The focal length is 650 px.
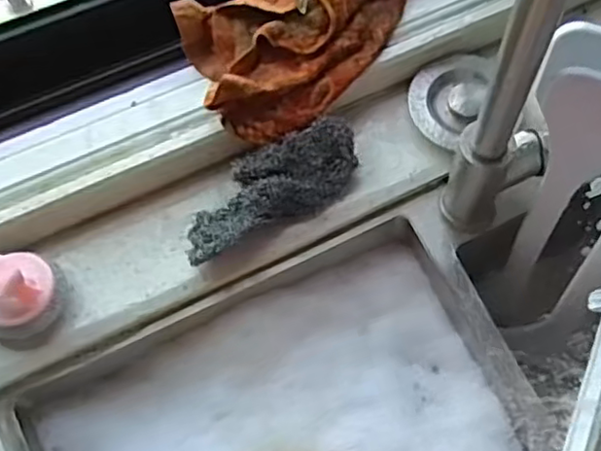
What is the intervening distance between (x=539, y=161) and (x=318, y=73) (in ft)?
0.677

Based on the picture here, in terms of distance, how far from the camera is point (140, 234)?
0.594 metres

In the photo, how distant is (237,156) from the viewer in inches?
23.15

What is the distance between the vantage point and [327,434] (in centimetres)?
57.1

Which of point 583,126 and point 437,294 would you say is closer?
point 583,126

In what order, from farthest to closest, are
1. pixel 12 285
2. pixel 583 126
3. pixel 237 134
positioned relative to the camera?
pixel 237 134 > pixel 12 285 > pixel 583 126

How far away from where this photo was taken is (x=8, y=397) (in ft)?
1.826

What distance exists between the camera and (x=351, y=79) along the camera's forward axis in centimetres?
59.5

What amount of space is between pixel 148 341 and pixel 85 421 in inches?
3.36

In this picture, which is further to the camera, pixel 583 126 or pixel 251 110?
pixel 251 110

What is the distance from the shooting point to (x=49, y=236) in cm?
58.1

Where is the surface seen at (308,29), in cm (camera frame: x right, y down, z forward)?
(1.0, -16.8, 59.2)

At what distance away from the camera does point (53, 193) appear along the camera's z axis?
22.46 inches

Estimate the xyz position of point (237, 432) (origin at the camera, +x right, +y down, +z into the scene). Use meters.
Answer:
(-0.055, 0.185, 0.581)

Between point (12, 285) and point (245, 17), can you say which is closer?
point (12, 285)

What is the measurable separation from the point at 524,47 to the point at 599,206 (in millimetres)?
192

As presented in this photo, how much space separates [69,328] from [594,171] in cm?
43.8

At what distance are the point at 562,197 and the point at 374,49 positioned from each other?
215mm

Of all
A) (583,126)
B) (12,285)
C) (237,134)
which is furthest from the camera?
(237,134)

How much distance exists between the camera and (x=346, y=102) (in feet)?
1.990

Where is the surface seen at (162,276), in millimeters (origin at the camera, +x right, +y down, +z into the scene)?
(-115, 46, 582)

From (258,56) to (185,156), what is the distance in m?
0.105

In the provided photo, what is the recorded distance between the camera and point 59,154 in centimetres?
58.6
